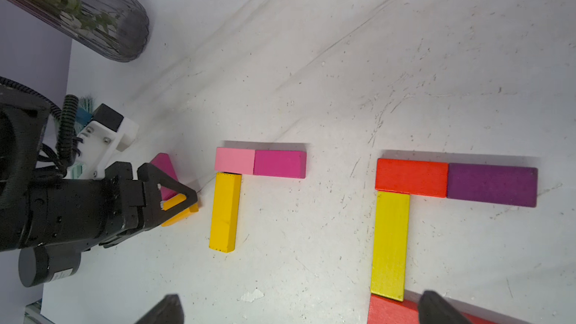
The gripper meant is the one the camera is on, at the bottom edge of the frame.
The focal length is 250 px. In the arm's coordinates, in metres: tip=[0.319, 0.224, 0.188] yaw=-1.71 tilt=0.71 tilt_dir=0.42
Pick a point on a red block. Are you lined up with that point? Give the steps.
Red block: pixel (412, 178)
Where the gripper would land, going straight down: (370, 240)
Gap right in the picture ≈ 0.042 m
Gap up in the picture ≈ 0.056 m
Picture right, in the arm's axes = (cos(yaw), sin(yaw)) = (cos(-1.71), sin(-1.71)) = (-0.139, -0.990)
Picture up, in the arm's axes = (-sin(yaw), cos(yaw)) = (0.990, -0.139)
Move = gap right × picture right + gap up × picture up = 0.042 × (-0.139, -0.990) + 0.056 × (0.990, -0.139) = (0.050, -0.049) m
Goal = tip + move = (0.319, 0.224) + (0.050, -0.049) = (0.369, 0.175) m
Length of the move = √(0.050² + (-0.049)²) = 0.070 m
Lined up (within 0.02 m)? 0.070 ≥ 0.02, so no
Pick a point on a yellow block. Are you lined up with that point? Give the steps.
Yellow block: pixel (390, 246)
Where the gripper would land, going straight down: (370, 240)
Gap right in the picture ≈ 0.021 m
Gap up in the picture ≈ -0.002 m
Picture right, in the arm's axes = (cos(yaw), sin(yaw)) = (cos(-1.71), sin(-1.71)) = (-0.139, -0.990)
Picture up, in the arm's axes = (-sin(yaw), cos(yaw)) = (0.990, -0.139)
Move = gap right × picture right + gap up × picture up = 0.021 × (-0.139, -0.990) + (-0.002) × (0.990, -0.139) = (-0.005, -0.021) m
Goal = tip + move = (0.319, 0.224) + (-0.005, -0.021) = (0.314, 0.203) m
Length of the move = √((-0.005)² + (-0.021)²) = 0.022 m
Lined up (within 0.02 m)? 0.022 ≥ 0.02, so no
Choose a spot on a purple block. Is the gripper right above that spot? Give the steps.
Purple block: pixel (491, 185)
Where the gripper would land, going straight down: (370, 240)
Gap right in the picture ≈ 0.100 m
Gap up in the picture ≈ 0.049 m
Picture right, in the arm's axes = (cos(yaw), sin(yaw)) = (cos(-1.71), sin(-1.71)) = (-0.139, -0.990)
Picture up, in the arm's axes = (-sin(yaw), cos(yaw)) = (0.990, -0.139)
Move = gap right × picture right + gap up × picture up = 0.100 × (-0.139, -0.990) + 0.049 × (0.990, -0.139) = (0.035, -0.106) m
Goal = tip + move = (0.319, 0.224) + (0.035, -0.106) = (0.354, 0.118) m
Length of the move = √(0.035² + (-0.106)²) = 0.112 m
Lined up (within 0.02 m)? 0.112 ≥ 0.02, so no
